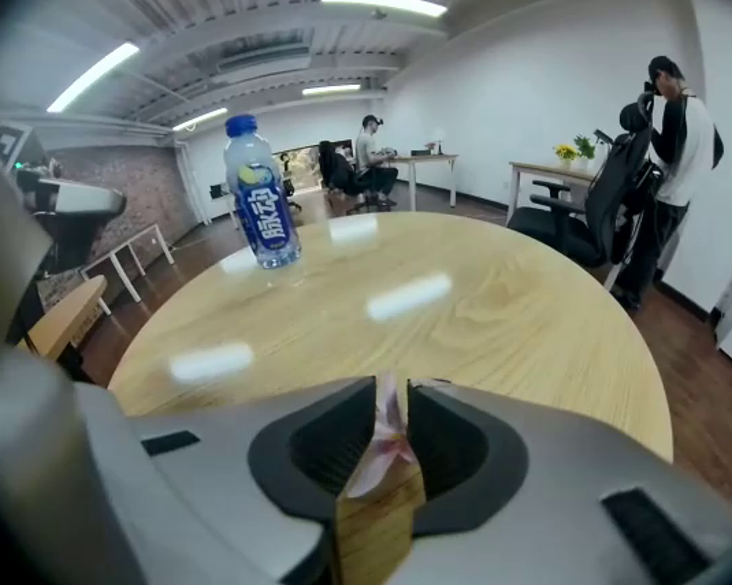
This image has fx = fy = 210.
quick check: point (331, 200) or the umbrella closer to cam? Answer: Can't see any umbrella.
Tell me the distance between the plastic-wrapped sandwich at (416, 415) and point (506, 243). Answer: Not in view.
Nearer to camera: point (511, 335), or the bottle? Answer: Point (511, 335).
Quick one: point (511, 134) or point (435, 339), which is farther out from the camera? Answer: Point (511, 134).
